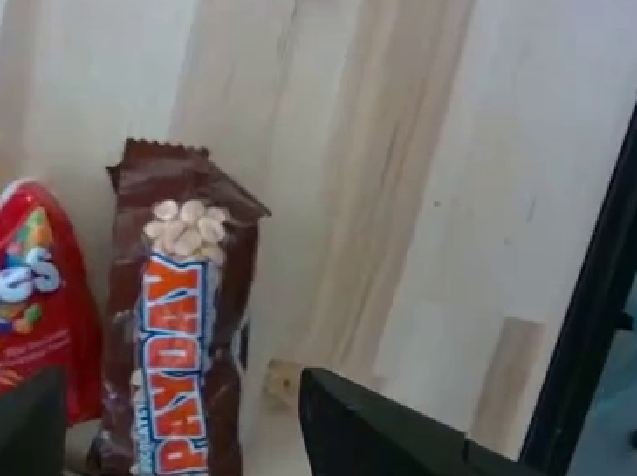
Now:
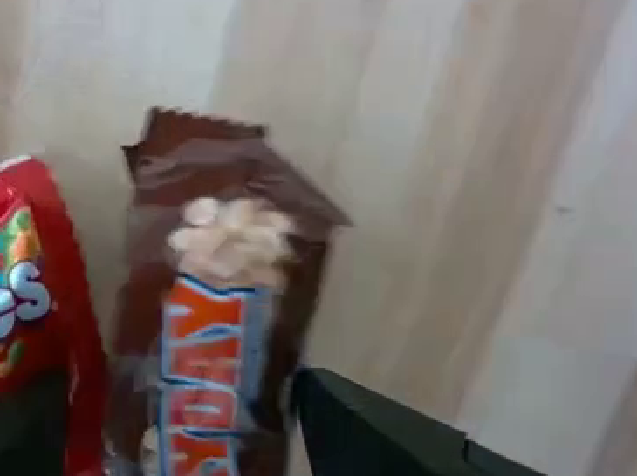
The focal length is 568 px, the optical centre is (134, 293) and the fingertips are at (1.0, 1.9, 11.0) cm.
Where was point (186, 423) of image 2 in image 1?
[162, 365]
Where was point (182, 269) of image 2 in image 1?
[153, 250]
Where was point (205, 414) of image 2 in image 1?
[175, 357]
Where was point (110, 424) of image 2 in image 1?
[107, 369]
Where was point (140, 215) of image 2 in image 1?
[122, 214]
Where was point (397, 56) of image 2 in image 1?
[303, 93]
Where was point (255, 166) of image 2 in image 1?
[202, 177]
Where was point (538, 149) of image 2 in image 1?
[414, 157]
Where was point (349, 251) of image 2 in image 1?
[273, 234]
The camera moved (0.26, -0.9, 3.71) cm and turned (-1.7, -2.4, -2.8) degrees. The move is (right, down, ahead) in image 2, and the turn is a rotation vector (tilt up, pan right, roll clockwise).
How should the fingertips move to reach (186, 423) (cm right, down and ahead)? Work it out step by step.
Match in image 1: (162, 365)
Lens distortion: small
Without the rotation = (162, 365) rotated by (1.7, 2.4, 2.8) degrees = (183, 350)
Parallax in y = 350 - 423 = -73 px
Pixels from centre = 350 - 293 = 57 px
Depth = (focal length · move down - pixels from centre · move ahead) / parallax = (568 · (-0.9) - 57 · 3.71) / (-73) = (-511.2 - 211.47) / (-73) = -722.67 / (-73) = 9.9 cm
Right of the camera = (x - centre x) · depth / focal length = (186 - 134) · 9.9 / 568 = 0.9 cm
Down from the camera = (y - centre y) · depth / focal length = (423 - 293) · 9.9 / 568 = 2.3 cm
Offset = (right, down, depth) - fingertips = (0.9, 2.3, 9.9) - (1.0, 1.9, 11.0) = (-0.1, 0.4, -1.1) cm
Between the fingers? yes
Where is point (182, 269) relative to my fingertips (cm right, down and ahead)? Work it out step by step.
Match in image 1: (153, 250)
Lens distortion: small
Without the rotation = (153, 250) rotated by (1.7, 2.4, 2.8) degrees = (179, 234)
Parallax in y = 234 - 269 = -35 px
Pixels from centre = 234 - 293 = -59 px
Depth = (focal length · move down - pixels from centre · move ahead) / parallax = (568 · (-0.9) - (-59) · 3.71) / (-35) = (-511.2 - (-218.89)) / (-35) = -292.31 / (-35) = 8.4 cm
Right of the camera = (x - centre x) · depth / focal length = (182 - 134) · 8.4 / 568 = 0.7 cm
Down from the camera = (y - centre y) · depth / focal length = (269 - 293) · 8.4 / 568 = -0.4 cm
Offset = (right, down, depth) - fingertips = (0.7, -0.4, 8.4) - (1.0, 1.9, 11.0) = (-0.3, -2.3, -2.6) cm
Between the fingers? no
